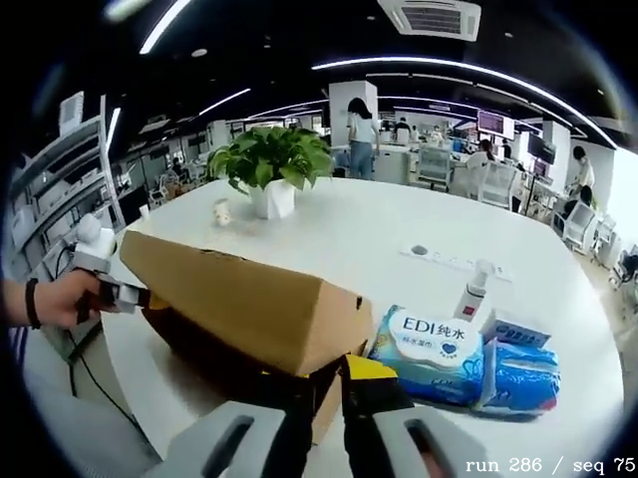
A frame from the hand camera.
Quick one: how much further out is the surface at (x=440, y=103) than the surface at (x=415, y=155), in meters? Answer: The surface at (x=440, y=103) sits 1.63 m further back.
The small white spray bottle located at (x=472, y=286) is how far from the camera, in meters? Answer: That's 0.22 m.
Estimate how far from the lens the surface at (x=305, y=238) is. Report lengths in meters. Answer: 0.53 m, roughly.
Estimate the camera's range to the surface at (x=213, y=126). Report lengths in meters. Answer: It's 4.52 m away.
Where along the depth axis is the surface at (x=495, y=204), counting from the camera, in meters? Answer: Roughly 1.79 m from the viewpoint.
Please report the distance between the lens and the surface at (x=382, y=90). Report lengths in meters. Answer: Roughly 4.65 m.
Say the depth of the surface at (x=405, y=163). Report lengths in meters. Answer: 2.87 m from the camera.
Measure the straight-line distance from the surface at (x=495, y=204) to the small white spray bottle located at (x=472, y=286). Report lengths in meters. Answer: Around 2.41 m.
